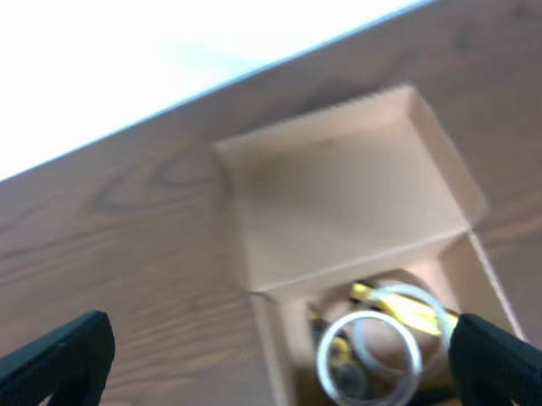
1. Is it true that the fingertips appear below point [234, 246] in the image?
yes
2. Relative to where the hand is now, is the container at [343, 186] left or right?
right
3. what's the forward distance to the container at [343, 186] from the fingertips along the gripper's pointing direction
9.5 inches
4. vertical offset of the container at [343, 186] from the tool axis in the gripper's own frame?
2.5 inches down
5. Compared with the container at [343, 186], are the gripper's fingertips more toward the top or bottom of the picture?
bottom
